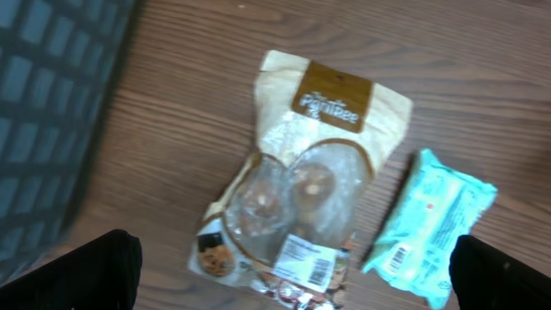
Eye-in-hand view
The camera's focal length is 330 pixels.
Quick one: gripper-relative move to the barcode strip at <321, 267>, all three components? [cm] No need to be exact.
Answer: right 3 cm / down 15 cm / forward 13 cm
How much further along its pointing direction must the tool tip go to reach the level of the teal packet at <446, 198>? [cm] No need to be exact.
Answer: 17 cm
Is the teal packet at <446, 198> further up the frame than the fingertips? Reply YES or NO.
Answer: YES
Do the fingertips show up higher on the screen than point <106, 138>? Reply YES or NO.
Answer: NO
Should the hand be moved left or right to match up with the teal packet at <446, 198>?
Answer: right
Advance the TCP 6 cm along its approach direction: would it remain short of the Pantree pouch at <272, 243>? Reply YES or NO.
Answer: YES
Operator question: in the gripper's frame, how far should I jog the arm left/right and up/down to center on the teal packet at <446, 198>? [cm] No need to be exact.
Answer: right 14 cm / down 11 cm
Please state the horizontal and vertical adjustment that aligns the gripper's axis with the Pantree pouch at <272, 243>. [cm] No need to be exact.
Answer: left 2 cm / down 14 cm
